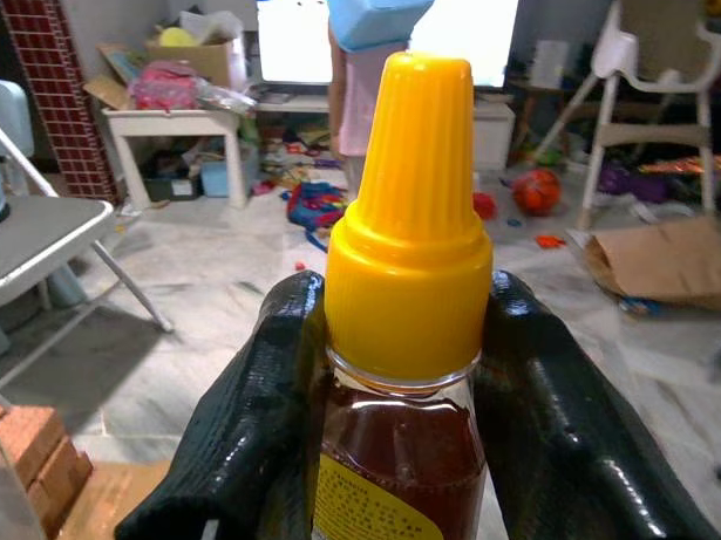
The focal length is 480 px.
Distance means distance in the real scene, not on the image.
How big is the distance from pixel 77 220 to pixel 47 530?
0.58 metres

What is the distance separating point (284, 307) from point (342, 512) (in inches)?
1.53

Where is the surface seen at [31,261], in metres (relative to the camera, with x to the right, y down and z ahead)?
(-0.604, -0.015, 0.858)

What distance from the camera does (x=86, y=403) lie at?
1052 millimetres

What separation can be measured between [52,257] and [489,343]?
1.01 meters

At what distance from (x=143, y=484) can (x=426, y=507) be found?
98.2 centimetres

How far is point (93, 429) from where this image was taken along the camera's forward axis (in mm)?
998

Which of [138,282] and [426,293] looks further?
[138,282]

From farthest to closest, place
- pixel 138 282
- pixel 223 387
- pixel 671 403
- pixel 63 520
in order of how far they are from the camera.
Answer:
1. pixel 138 282
2. pixel 671 403
3. pixel 63 520
4. pixel 223 387

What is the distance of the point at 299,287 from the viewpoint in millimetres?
85

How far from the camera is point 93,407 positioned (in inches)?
41.11

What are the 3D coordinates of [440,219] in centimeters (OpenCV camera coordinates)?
(1.1, -0.7, 6.4)

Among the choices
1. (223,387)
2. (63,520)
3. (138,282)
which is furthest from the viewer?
(138,282)

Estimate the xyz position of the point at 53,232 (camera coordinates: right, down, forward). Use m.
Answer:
(-0.616, -0.075, 0.938)

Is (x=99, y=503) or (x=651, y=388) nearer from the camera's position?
(x=99, y=503)

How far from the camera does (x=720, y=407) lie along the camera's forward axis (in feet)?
3.51

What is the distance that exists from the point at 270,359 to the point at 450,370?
0.03 meters

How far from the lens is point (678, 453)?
0.97 m

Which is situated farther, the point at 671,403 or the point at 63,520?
the point at 671,403

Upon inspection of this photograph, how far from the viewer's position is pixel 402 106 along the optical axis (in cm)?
6.2

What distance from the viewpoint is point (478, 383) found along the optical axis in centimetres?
8.3

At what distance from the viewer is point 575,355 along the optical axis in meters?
0.07

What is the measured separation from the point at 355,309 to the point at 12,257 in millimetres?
1030
